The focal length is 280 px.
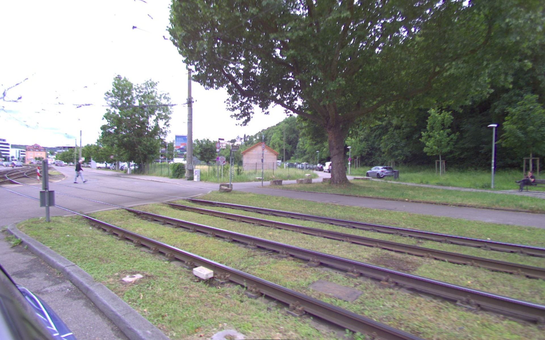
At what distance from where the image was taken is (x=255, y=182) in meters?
22.7

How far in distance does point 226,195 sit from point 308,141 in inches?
2151

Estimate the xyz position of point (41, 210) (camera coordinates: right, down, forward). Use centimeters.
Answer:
(-581, 104, 724)

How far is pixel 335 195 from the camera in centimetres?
1368

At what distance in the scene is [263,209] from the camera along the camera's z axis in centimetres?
1020

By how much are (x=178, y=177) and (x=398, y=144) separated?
2615 centimetres

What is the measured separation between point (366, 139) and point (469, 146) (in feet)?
50.8

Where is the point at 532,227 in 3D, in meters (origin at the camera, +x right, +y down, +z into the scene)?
(6.47, 1.38, 6.93)

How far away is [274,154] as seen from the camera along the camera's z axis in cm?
4620

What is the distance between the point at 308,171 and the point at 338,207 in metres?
25.4

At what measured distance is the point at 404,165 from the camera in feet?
132

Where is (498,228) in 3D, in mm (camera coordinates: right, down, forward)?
(5531, 1402, 6812)

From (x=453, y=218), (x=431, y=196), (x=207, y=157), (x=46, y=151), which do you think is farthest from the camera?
(x=207, y=157)

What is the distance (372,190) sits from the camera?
1479 cm

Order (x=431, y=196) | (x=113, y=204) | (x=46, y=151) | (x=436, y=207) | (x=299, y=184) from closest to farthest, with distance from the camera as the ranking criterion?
1. (x=46, y=151)
2. (x=113, y=204)
3. (x=436, y=207)
4. (x=431, y=196)
5. (x=299, y=184)

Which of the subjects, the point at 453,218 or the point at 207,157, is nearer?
the point at 453,218

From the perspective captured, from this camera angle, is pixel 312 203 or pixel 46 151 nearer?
pixel 46 151

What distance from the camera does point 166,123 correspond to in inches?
1770

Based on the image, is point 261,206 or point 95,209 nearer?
point 95,209

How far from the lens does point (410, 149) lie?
38284 mm

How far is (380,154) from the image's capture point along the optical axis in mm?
45035

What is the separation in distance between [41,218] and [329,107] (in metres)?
14.7

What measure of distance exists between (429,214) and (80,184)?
18773 mm
